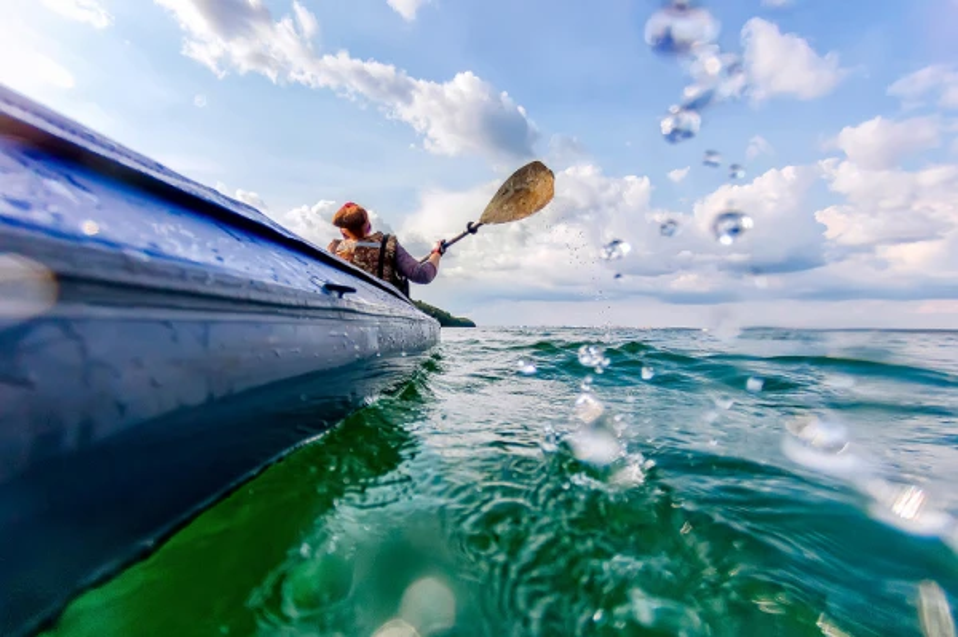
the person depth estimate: 3.0 metres
